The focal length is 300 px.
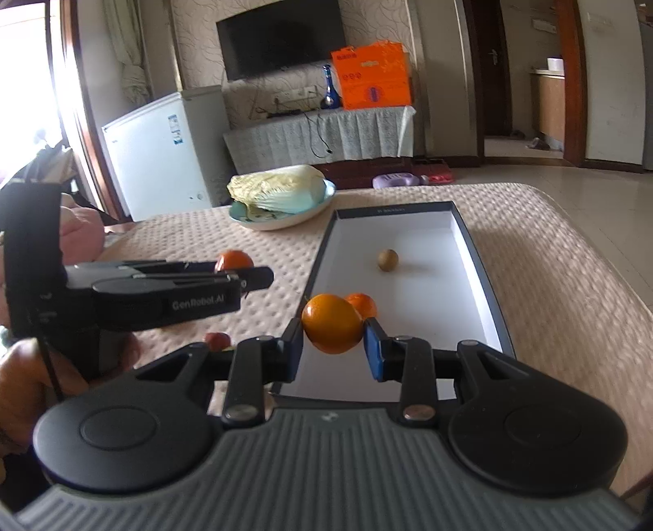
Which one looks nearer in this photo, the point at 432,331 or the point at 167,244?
the point at 432,331

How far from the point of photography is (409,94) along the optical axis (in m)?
1.49

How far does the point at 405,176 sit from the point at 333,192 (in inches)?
51.62

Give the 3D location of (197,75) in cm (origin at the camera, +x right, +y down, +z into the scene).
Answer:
(-107.6, -142.0, 198.6)

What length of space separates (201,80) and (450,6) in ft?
6.42

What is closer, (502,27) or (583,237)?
(583,237)

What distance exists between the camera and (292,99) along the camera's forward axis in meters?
2.02

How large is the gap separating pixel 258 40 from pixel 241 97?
478 mm

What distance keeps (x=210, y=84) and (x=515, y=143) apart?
2807 mm

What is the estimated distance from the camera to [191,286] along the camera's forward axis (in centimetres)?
14.8

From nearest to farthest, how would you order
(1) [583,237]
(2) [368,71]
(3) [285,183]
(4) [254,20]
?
(1) [583,237] < (3) [285,183] < (2) [368,71] < (4) [254,20]

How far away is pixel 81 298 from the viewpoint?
11.1cm

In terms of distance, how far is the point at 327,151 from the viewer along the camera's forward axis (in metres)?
1.78

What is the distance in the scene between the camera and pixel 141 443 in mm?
40

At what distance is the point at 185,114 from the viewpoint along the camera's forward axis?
1.56m

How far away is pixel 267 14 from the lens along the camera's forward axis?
1615 mm

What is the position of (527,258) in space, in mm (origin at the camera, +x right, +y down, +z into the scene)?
(247, 9, 325)

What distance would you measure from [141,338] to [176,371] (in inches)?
12.78

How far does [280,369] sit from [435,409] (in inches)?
2.08

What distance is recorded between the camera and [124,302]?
0.395 ft

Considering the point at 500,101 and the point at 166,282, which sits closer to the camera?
the point at 166,282

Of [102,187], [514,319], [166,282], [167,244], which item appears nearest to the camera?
[166,282]

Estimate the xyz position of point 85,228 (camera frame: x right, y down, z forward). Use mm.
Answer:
(-536, -51, 501)
